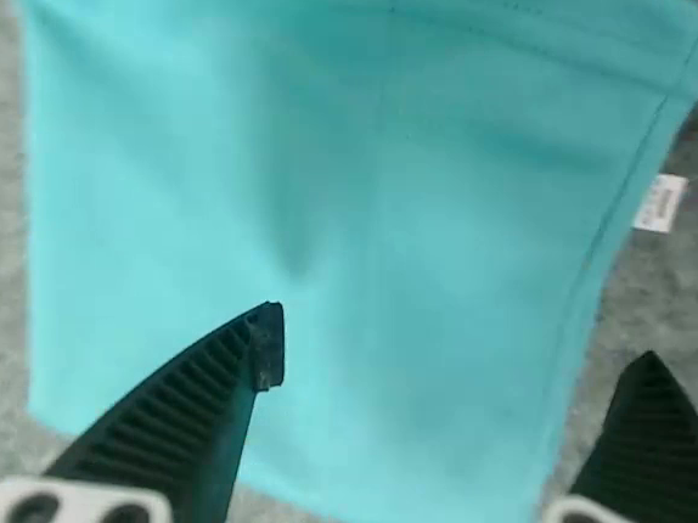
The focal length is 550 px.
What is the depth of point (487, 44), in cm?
13.1
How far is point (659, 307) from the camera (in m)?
0.153
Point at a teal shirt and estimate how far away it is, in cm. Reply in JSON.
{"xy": [345, 158], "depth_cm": 14.1}
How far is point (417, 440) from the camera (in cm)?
16.1
